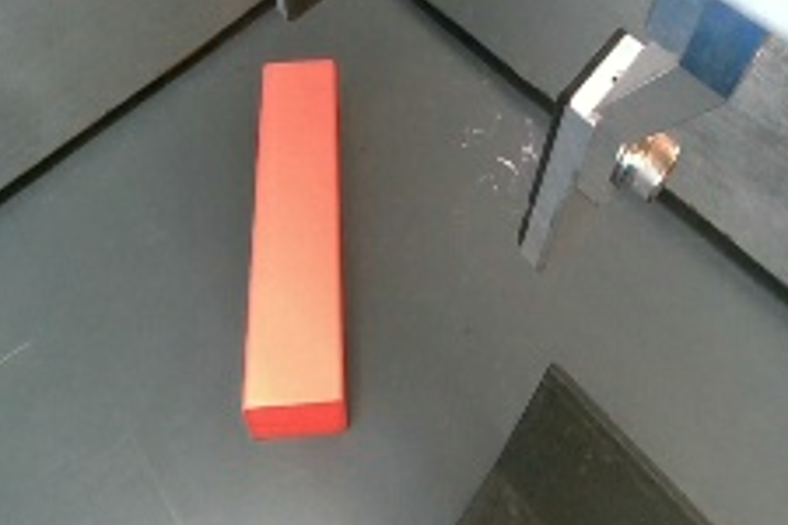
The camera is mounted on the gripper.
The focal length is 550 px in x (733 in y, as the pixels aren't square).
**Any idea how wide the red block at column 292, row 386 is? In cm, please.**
approx. 3.8 cm

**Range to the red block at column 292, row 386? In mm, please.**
approx. 217 mm

